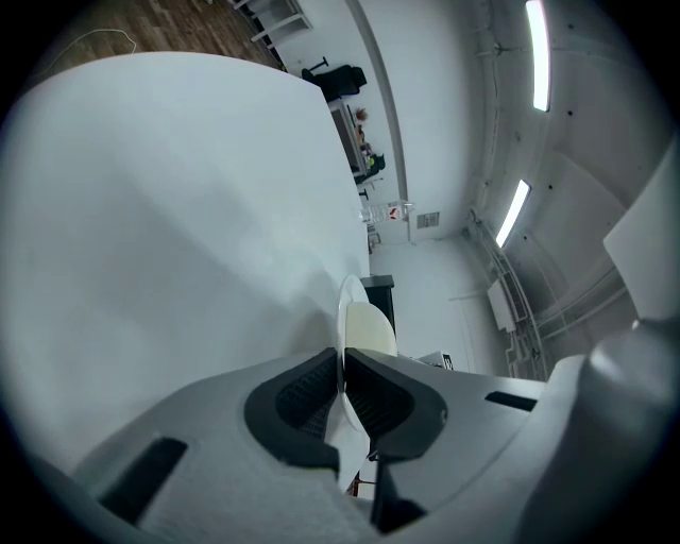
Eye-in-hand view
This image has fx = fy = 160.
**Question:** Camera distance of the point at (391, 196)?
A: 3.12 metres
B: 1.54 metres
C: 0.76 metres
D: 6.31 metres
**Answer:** A

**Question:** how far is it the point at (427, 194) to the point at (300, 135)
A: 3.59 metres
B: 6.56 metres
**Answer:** A

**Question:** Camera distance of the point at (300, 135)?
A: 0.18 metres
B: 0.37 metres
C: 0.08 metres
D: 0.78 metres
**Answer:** A

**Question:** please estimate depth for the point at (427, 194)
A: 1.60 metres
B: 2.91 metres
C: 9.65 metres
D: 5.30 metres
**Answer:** B

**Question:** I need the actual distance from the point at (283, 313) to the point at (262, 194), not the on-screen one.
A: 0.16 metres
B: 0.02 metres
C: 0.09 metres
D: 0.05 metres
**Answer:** C

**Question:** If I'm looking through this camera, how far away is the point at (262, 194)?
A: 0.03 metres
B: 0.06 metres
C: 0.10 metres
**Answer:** C

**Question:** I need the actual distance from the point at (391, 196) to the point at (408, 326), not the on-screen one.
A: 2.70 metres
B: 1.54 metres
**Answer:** A

